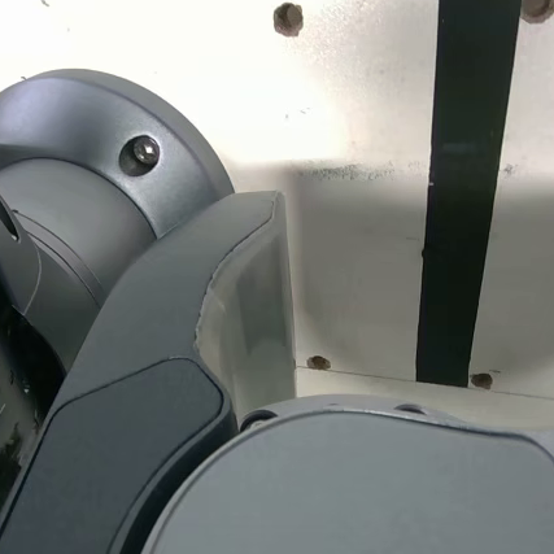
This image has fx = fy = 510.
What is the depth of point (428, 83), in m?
0.142
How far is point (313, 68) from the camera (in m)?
0.148
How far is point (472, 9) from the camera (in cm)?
13.0
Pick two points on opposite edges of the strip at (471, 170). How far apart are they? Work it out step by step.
Real size ≈ 2.0 cm
Edge pixels: (430, 165), (497, 174)
Size in pixels = √((497 - 430)² + (174 - 165)²) = 68 px
